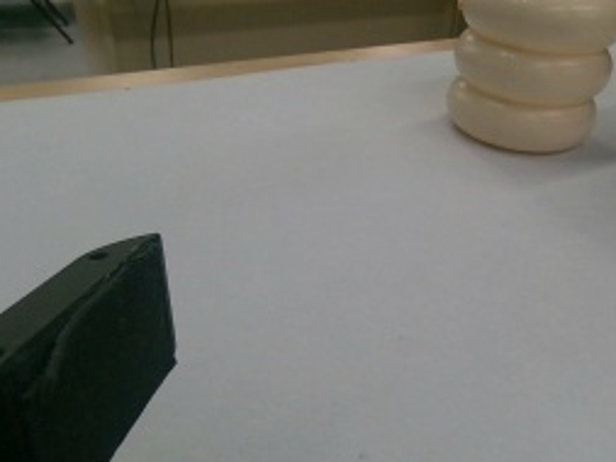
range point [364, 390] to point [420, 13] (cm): 172.8
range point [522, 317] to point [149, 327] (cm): 17.2
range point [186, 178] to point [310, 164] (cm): 7.2
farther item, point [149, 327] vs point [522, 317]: point [522, 317]
